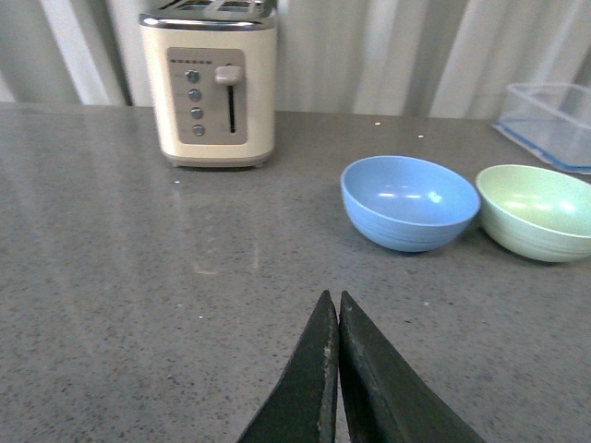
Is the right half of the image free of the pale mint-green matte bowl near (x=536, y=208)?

no

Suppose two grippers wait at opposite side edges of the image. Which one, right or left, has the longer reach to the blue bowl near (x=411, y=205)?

left

